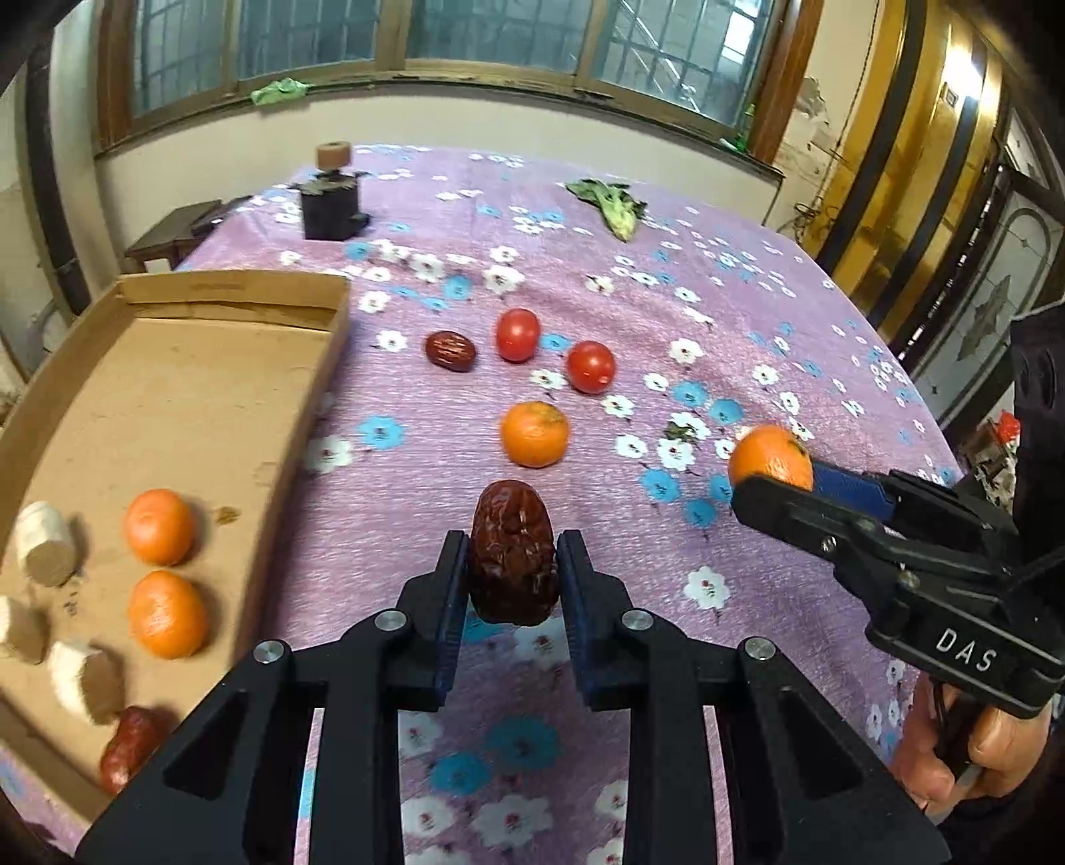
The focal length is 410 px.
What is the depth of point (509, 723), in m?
0.124
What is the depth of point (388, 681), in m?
0.065
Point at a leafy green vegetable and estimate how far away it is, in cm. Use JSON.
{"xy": [619, 208], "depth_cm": 42.5}
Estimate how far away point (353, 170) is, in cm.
46.4
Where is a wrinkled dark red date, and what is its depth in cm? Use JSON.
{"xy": [512, 575], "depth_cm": 10.4}
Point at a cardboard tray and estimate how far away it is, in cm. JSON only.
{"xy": [190, 382], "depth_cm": 18.6}
